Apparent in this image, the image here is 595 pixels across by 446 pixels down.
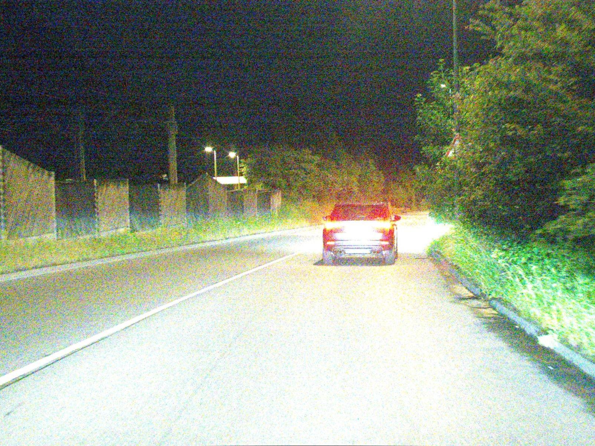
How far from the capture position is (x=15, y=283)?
80.3 ft

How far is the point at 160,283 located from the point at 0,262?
136 inches

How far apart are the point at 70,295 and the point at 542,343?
31.4ft

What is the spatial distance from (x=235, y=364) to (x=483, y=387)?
2.53 meters

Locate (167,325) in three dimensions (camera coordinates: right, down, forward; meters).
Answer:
(-1.59, 1.25, 15.65)

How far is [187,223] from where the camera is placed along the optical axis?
151 ft

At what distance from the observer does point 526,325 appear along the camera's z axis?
15590mm

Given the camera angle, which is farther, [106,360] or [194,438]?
[106,360]

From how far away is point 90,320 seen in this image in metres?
16.3

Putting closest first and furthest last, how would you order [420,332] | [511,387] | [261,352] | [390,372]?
[511,387], [390,372], [261,352], [420,332]

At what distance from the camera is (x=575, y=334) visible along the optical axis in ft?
41.2

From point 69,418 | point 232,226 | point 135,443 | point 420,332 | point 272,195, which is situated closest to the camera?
point 135,443

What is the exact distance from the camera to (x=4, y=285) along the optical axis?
78.3 ft

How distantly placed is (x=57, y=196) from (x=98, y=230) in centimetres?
381

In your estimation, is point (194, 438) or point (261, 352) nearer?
point (194, 438)

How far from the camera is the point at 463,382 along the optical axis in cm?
1091

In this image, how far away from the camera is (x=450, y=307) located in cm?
1885

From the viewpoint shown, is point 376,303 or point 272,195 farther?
point 272,195

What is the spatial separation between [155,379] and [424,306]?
28.2 ft

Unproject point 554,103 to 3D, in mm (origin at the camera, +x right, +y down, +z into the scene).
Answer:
(2911, -1346, 14408)

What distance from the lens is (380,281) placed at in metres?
25.0

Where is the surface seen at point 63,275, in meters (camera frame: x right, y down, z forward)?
(-4.97, 1.11, 27.13)

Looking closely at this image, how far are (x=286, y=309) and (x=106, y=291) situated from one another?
4970mm
